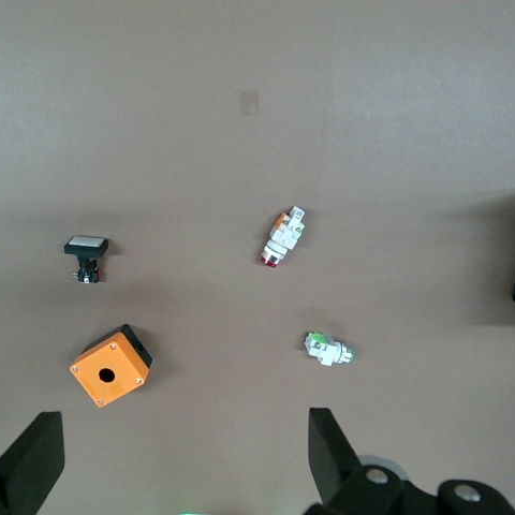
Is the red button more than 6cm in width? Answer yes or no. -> no
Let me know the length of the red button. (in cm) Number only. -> 8.4
